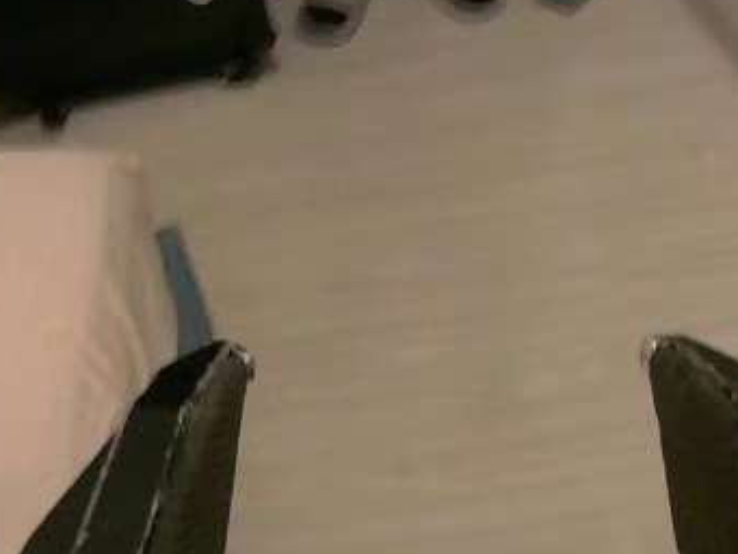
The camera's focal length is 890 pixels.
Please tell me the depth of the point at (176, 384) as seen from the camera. 3.7 in
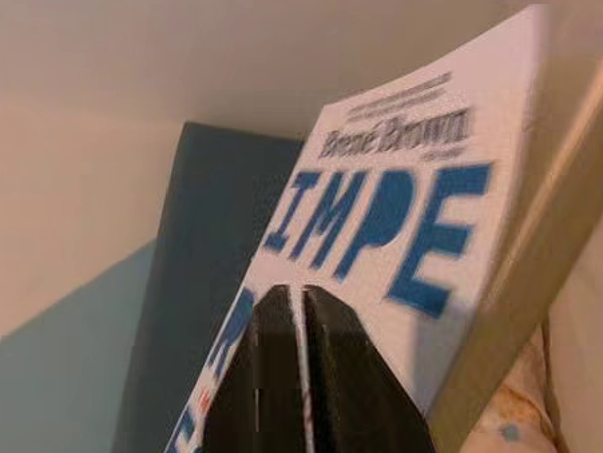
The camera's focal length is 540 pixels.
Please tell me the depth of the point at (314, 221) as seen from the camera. 8.4 in
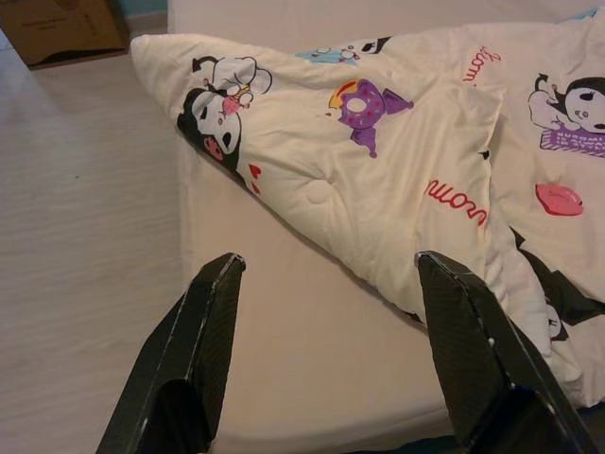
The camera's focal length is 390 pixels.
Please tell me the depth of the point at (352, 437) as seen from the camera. 17.7 in
